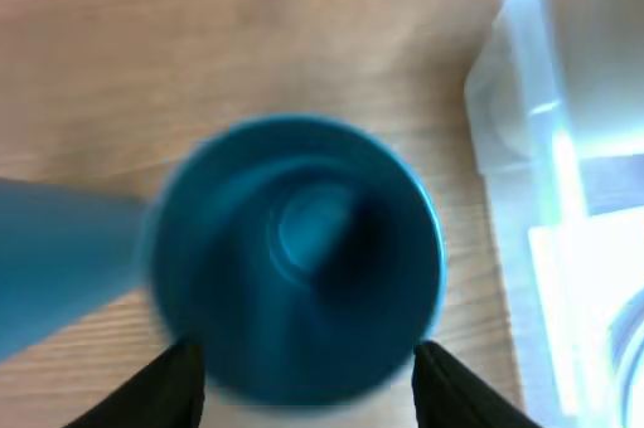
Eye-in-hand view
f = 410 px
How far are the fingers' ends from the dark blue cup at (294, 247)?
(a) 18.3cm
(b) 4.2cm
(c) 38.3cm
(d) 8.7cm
(a)
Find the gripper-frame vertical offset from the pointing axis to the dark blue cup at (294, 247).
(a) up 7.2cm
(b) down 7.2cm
(b)
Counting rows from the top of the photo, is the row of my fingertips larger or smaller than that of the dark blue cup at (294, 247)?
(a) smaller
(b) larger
(b)
